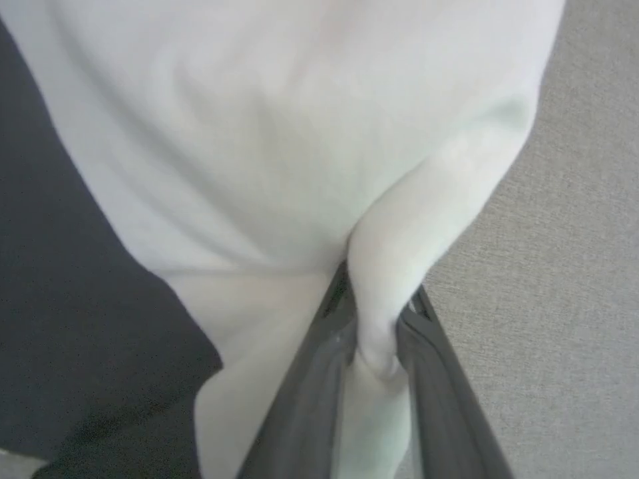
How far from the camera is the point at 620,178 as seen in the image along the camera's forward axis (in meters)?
0.160

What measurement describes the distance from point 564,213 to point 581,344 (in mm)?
71

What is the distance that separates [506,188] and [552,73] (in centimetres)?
6.8

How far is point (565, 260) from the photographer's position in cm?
15.6

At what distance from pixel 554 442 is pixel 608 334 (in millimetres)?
65

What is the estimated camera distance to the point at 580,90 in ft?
0.507

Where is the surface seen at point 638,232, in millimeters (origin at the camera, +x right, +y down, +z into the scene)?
(182, -4, 163)

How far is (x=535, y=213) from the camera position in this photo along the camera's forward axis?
0.497ft

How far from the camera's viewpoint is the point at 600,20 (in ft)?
0.515

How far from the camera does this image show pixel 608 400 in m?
0.151

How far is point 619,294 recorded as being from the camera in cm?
16.1

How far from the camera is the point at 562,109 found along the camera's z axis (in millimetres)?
154

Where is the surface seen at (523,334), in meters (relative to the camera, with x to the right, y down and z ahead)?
(0.103, 0.048, 0.154)

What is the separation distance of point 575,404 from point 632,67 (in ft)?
0.631

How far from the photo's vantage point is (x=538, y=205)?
152mm

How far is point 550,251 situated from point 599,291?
42 mm

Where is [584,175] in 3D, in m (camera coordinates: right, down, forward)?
(0.140, -0.034, 0.155)

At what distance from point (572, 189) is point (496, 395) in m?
0.113
